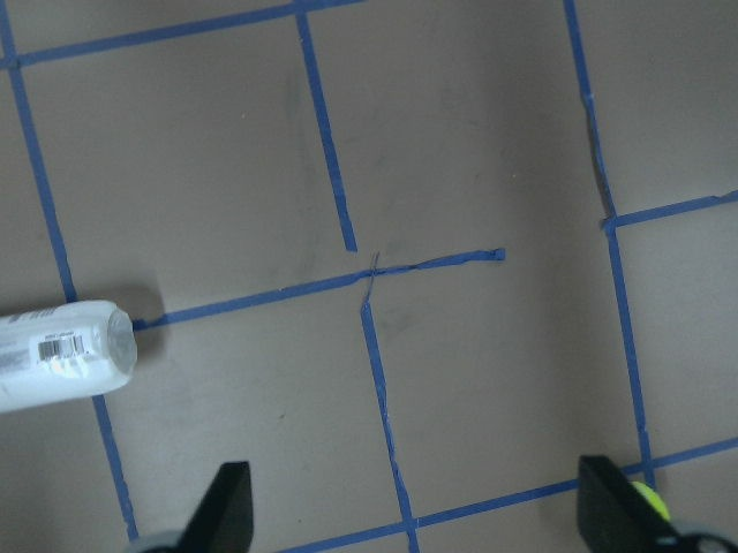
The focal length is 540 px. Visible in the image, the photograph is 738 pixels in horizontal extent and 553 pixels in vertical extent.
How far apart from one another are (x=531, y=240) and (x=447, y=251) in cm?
7.8

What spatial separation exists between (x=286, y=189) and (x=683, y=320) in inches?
15.39

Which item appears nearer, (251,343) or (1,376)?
(1,376)

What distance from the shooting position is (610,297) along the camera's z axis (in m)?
0.500

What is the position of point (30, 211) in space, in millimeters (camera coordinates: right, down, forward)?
(-287, -57, 451)

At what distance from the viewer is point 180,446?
476 millimetres

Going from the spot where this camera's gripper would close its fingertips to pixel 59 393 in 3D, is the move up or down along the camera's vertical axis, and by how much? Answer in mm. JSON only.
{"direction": "down", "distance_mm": 29}

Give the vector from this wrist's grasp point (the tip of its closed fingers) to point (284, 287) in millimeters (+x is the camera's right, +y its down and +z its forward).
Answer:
(-88, -50, 313)

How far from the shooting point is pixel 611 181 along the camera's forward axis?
0.492 metres

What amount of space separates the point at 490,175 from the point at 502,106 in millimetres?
62

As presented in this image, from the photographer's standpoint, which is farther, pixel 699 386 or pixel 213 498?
pixel 699 386

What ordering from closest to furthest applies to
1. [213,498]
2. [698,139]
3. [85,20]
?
[213,498] < [85,20] < [698,139]

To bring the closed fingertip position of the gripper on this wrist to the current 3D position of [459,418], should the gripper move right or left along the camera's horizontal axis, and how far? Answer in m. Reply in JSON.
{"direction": "right", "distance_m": 0.070}

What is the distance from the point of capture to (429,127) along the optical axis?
0.475 metres

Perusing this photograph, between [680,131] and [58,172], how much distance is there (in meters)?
0.554

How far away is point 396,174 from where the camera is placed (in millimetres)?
475

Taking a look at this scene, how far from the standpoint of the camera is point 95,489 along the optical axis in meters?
0.472

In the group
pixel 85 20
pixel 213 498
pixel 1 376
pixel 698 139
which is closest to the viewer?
pixel 213 498

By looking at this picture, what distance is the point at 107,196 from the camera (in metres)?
0.455

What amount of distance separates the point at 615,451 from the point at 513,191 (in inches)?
10.51

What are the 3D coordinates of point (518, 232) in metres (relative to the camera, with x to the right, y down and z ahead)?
(0.135, -0.042, 0.488)

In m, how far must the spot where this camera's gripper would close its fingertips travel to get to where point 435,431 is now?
0.348

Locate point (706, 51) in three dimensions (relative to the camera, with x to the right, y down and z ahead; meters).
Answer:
(0.310, -0.210, 0.491)

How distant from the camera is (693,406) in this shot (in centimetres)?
51.5

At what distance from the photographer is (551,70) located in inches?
18.91

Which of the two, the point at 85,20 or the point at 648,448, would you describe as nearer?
the point at 85,20

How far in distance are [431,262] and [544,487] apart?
9.52 inches
